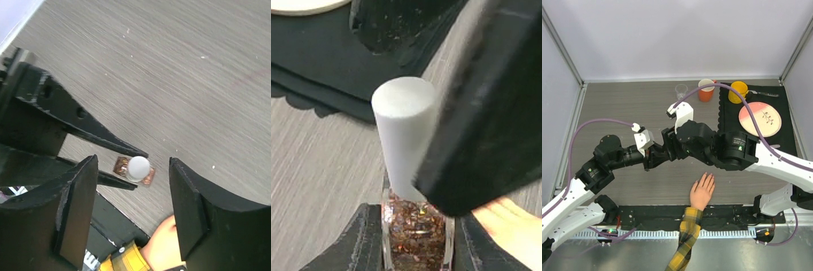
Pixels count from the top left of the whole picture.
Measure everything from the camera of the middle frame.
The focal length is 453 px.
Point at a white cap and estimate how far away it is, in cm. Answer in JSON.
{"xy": [403, 126], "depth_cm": 10.2}
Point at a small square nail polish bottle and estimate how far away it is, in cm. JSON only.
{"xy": [417, 253], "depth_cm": 12.2}
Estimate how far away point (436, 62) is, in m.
0.556
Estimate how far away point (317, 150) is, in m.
0.475
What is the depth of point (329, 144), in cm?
48.0
